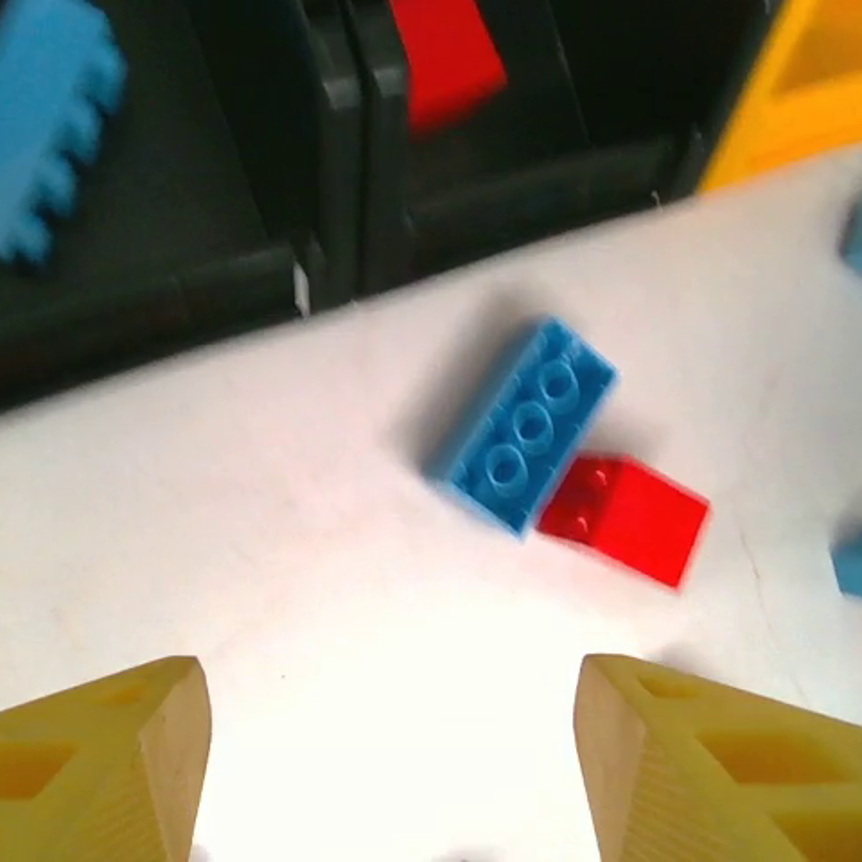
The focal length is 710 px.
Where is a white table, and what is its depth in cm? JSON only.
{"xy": [252, 573], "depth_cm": 21.5}
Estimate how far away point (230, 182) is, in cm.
20.9
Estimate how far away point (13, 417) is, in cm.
19.4
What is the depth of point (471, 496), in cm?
21.2
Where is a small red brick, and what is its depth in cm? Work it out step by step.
Location: (624, 518)
Endpoints: (560, 485), (695, 541)
Size in the image = √((695 - 560)² + (541 - 485)²) = 146 px
Real size ≈ 4.6 cm
Distance = focal length · real size / size in the image = 710 · 4.6 / 146 = 22.4 cm
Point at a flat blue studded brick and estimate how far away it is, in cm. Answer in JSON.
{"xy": [521, 431], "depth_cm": 22.4}
